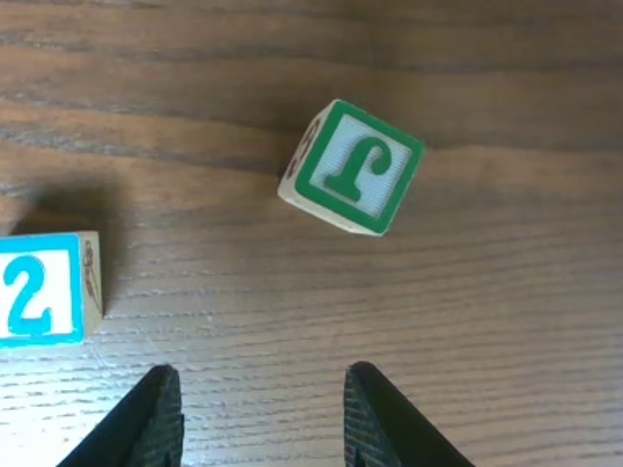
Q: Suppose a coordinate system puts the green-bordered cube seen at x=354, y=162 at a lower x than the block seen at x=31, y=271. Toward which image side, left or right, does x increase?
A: Left
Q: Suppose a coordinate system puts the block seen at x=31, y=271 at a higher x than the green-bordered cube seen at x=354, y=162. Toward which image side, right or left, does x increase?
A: Left
